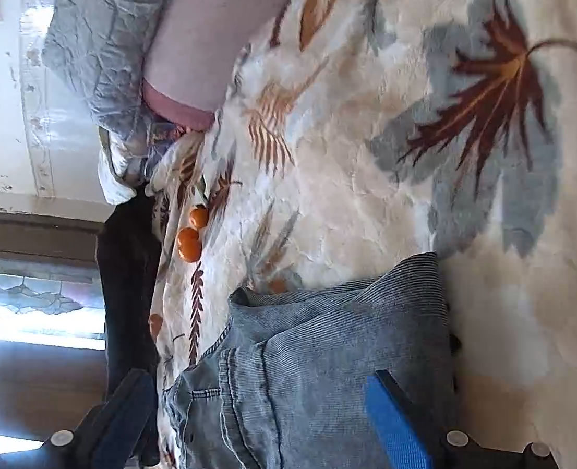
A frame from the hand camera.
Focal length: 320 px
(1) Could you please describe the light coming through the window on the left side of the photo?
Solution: Very bright, partly overexposed
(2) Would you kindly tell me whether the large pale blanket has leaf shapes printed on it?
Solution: Yes, it has leaf shapes printed on it.
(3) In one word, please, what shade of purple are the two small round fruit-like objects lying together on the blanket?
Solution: Orange
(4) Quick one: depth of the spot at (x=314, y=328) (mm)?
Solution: 182
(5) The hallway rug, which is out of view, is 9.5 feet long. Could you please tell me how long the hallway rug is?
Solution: 9.5 feet
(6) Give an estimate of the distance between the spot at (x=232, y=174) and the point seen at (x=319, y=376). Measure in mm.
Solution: 321
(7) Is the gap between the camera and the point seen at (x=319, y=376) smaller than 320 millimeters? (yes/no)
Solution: Yes.
